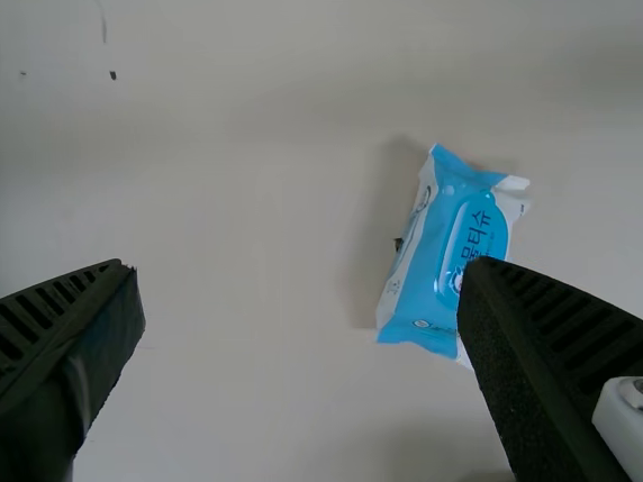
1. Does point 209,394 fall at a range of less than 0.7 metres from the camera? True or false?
true
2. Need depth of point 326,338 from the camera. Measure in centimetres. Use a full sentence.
The estimated depth of point 326,338 from the camera is 32.3 centimetres.
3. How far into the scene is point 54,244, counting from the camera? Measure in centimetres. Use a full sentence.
Point 54,244 has a depth from the camera of 29.9 centimetres.
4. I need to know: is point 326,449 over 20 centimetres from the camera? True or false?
true
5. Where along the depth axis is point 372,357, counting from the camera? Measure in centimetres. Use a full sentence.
The range from the camera to point 372,357 is 32.8 centimetres.
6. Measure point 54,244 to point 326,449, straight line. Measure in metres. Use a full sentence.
The 3D distance between point 54,244 and point 326,449 comes to 0.236 metres.
